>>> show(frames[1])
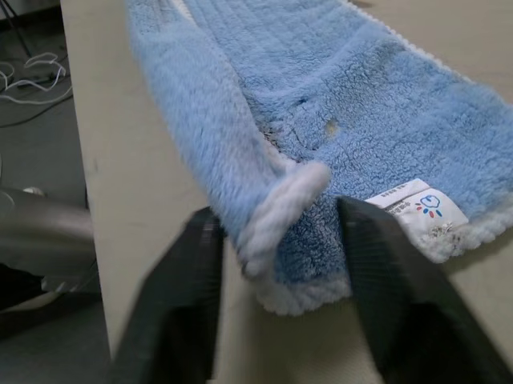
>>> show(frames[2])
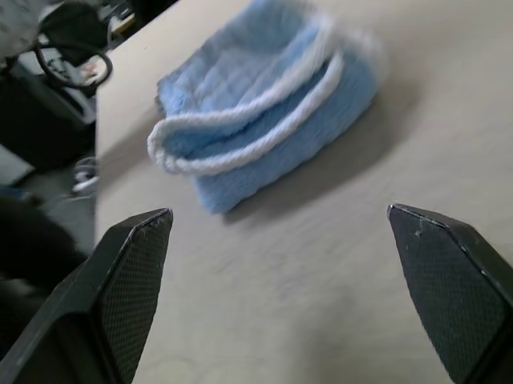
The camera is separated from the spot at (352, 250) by 13 centimeters.
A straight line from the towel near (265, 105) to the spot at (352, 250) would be 8 centimeters long.
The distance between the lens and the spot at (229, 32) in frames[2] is 23 centimeters.
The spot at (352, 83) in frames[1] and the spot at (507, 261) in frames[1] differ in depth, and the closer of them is the spot at (507, 261) in frames[1].
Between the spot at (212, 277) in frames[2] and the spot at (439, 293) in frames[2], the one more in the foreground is the spot at (439, 293) in frames[2].
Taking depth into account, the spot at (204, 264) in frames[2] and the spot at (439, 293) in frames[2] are 12 centimeters apart.
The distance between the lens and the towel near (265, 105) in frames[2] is 16 centimeters.
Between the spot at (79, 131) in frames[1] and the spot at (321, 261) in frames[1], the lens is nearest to the spot at (321, 261) in frames[1].
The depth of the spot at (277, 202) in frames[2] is 17 centimeters.
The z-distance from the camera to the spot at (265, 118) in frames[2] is 17 centimeters.
